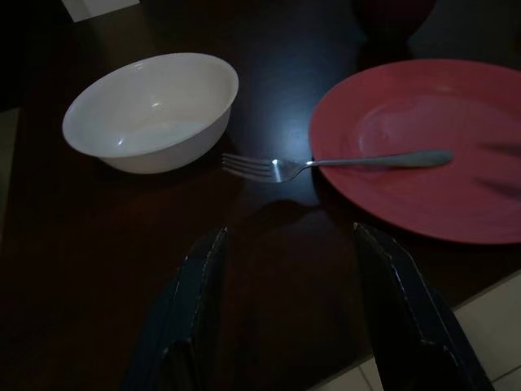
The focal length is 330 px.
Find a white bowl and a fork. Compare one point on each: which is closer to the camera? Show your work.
White bowl: at (152, 116), depth: about 33.4 cm
Fork: at (261, 170), depth: about 24.0 cm
Comparison: 24.0 < 33.4
Closer: fork
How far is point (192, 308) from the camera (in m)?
0.07
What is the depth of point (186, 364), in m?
0.07
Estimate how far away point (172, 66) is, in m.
0.33
